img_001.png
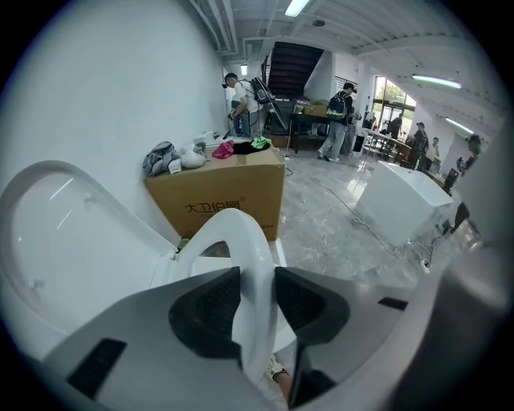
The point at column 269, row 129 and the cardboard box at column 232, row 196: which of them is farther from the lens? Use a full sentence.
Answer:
Between the point at column 269, row 129 and the cardboard box at column 232, row 196, the greater distance from the camera belongs to the point at column 269, row 129.
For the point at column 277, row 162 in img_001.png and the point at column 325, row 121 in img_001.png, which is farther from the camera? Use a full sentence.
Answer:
Comparing how far the point at column 277, row 162 in img_001.png and the point at column 325, row 121 in img_001.png are from the camera, the farther is the point at column 325, row 121 in img_001.png.
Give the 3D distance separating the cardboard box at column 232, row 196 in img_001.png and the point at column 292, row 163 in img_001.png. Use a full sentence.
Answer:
Going straight from the cardboard box at column 232, row 196 in img_001.png to the point at column 292, row 163 in img_001.png covers 1.96 meters.
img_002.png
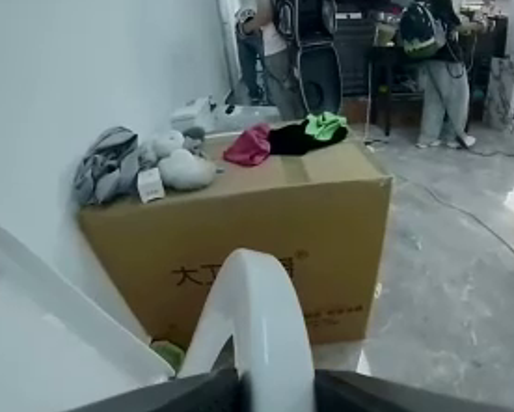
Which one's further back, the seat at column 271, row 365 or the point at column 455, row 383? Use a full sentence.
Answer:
Between the seat at column 271, row 365 and the point at column 455, row 383, the greater distance from the camera belongs to the point at column 455, row 383.
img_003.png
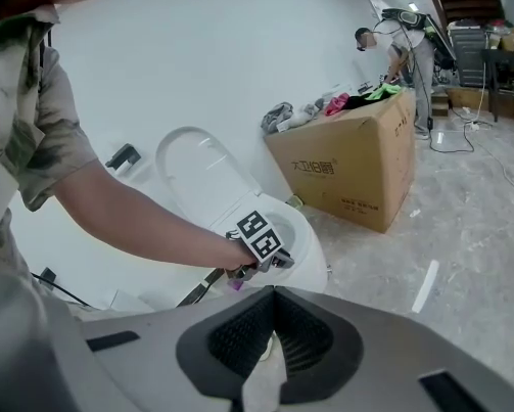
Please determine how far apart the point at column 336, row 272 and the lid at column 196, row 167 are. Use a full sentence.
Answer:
The real-world distance between the point at column 336, row 272 and the lid at column 196, row 167 is approximately 0.96 meters.
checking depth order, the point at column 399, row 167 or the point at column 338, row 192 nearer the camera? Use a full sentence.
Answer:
Depth-wise, of the point at column 399, row 167 and the point at column 338, row 192, the nearer is the point at column 399, row 167.
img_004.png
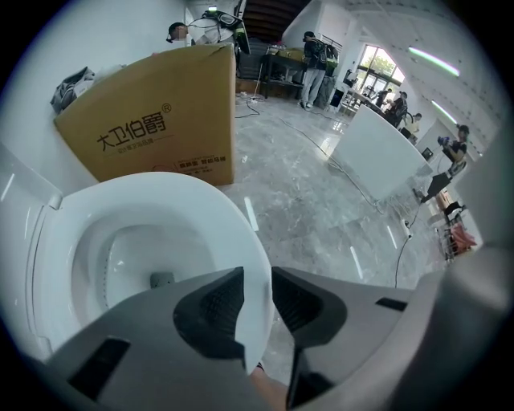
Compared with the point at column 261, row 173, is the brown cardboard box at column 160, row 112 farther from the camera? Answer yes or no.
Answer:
No.
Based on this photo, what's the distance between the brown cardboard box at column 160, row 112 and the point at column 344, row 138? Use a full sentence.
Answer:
Going straight from the brown cardboard box at column 160, row 112 to the point at column 344, row 138 covers 1.59 meters.
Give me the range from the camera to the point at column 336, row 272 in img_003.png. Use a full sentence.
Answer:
From the lens, the point at column 336, row 272 in img_003.png is about 0.75 meters away.
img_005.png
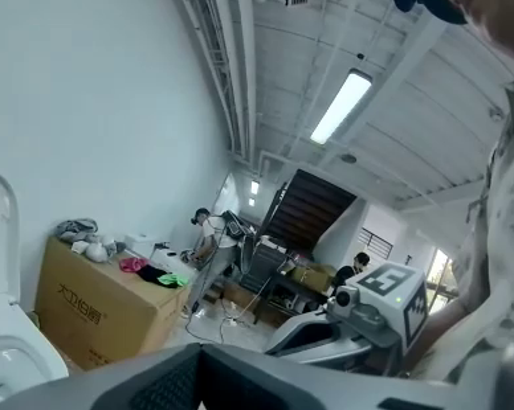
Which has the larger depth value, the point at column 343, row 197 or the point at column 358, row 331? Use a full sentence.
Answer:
Of the point at column 343, row 197 and the point at column 358, row 331, the more distant from the viewpoint is the point at column 343, row 197.
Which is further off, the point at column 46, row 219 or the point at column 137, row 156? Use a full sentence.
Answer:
Between the point at column 46, row 219 and the point at column 137, row 156, the object deeper in the scene is the point at column 137, row 156.
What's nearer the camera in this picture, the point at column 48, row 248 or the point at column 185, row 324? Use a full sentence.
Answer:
Weighing the point at column 48, row 248 against the point at column 185, row 324 for camera distance, the nearer is the point at column 48, row 248.
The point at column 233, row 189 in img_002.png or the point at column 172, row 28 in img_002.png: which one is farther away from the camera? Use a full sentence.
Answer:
Of the point at column 233, row 189 in img_002.png and the point at column 172, row 28 in img_002.png, the one sitting further away is the point at column 172, row 28 in img_002.png.
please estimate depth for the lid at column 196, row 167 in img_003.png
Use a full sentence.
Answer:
The photo places the lid at column 196, row 167 in img_003.png at a depth of 0.79 meters.
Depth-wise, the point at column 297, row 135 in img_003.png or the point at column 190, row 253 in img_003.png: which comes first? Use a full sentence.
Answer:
Looking at the point at column 297, row 135 in img_003.png and the point at column 190, row 253 in img_003.png, what sits nearer the lens is the point at column 190, row 253 in img_003.png.
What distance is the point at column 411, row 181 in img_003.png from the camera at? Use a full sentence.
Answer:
The estimated depth of the point at column 411, row 181 in img_003.png from the camera is 0.77 meters.
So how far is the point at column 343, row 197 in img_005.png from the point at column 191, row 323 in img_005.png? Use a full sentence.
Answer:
The Euclidean distance from the point at column 343, row 197 in img_005.png to the point at column 191, row 323 in img_005.png measures 4.01 meters.
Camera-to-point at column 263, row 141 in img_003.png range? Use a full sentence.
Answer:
The camera's distance to the point at column 263, row 141 in img_003.png comes out to 1.15 meters.
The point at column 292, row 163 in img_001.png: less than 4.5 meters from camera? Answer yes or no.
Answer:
Yes.
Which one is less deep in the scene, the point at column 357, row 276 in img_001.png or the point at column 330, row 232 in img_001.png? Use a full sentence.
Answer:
Of the point at column 357, row 276 in img_001.png and the point at column 330, row 232 in img_001.png, the camera is closer to the point at column 357, row 276 in img_001.png.
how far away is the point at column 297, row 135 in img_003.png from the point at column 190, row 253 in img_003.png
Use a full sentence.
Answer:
The actual distance between the point at column 190, row 253 in img_003.png and the point at column 297, row 135 in img_003.png is close to 0.80 meters.
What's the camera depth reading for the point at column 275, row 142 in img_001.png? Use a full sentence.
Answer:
The range from the camera to the point at column 275, row 142 in img_001.png is 3.06 meters.
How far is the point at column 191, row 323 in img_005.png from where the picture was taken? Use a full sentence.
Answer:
As far as I can tell, the point at column 191, row 323 in img_005.png is 1.92 meters from the camera.
